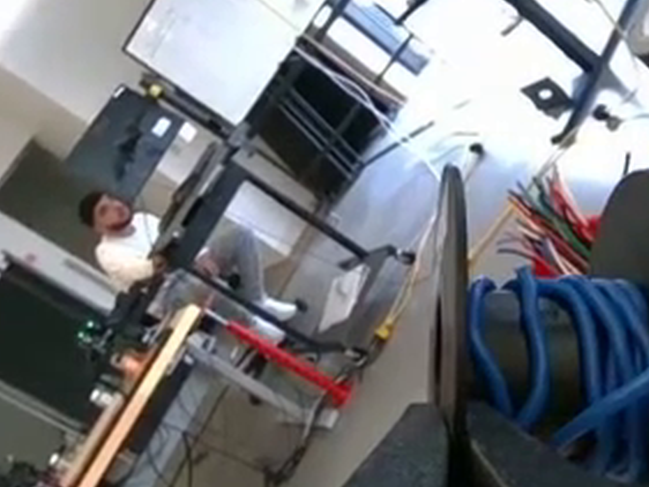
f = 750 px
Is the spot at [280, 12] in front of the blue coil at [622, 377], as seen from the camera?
no

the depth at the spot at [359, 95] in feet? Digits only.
13.9

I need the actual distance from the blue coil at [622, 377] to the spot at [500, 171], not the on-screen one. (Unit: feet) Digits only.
10.0

